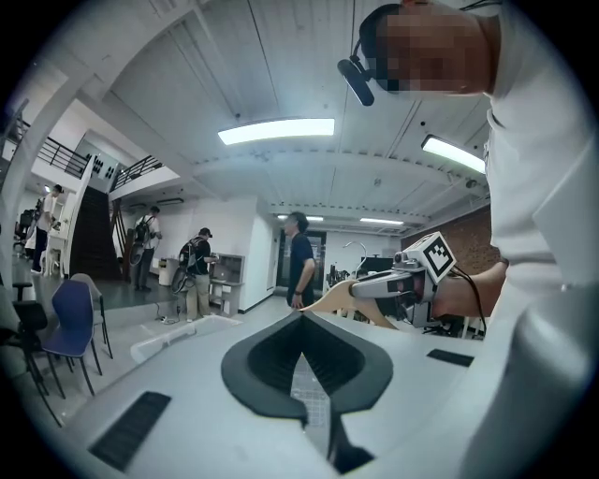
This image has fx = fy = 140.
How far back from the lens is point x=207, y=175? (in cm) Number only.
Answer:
246.6
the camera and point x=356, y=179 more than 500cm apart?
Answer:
no
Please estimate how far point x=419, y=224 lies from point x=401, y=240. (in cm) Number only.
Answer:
123.1
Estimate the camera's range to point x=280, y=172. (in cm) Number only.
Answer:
247.5
